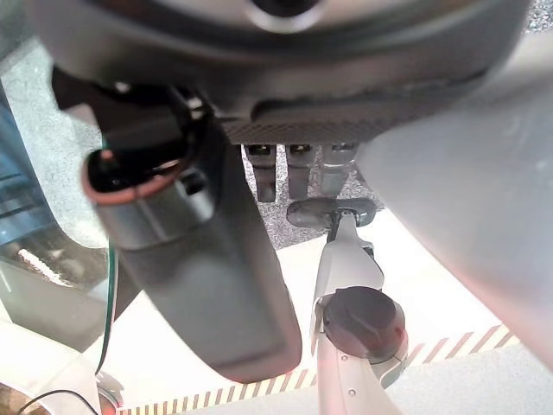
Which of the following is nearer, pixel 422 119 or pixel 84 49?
pixel 84 49

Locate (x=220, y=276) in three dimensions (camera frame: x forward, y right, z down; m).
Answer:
(0.067, -0.014, 0.016)

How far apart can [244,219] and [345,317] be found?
26.9 cm

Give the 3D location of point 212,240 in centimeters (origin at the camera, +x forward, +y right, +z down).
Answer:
(6.1, -1.5, 0.6)

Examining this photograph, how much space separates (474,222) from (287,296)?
0.064 m

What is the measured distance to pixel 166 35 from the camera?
43mm

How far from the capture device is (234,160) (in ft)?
0.221

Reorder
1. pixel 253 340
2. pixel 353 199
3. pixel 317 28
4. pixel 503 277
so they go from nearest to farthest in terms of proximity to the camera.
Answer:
pixel 317 28 → pixel 503 277 → pixel 253 340 → pixel 353 199

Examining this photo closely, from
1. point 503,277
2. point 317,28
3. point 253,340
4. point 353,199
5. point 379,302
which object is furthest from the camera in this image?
point 353,199

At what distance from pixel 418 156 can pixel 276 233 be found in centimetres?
62.9

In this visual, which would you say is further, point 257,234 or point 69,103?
point 257,234

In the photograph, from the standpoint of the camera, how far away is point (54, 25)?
0.137 ft

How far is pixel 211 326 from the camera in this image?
0.253ft

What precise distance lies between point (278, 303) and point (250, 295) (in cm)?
1.7

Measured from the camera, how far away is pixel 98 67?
49 mm

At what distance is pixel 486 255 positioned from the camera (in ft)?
0.220

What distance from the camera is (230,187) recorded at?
2.49 inches

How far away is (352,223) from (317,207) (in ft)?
0.304

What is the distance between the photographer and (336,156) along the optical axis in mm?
124

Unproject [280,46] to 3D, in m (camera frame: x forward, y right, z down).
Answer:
(0.045, 0.001, -0.029)

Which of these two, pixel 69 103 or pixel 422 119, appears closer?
pixel 69 103

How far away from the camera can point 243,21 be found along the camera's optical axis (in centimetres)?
4.2

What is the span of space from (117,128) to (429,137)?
0.264 ft
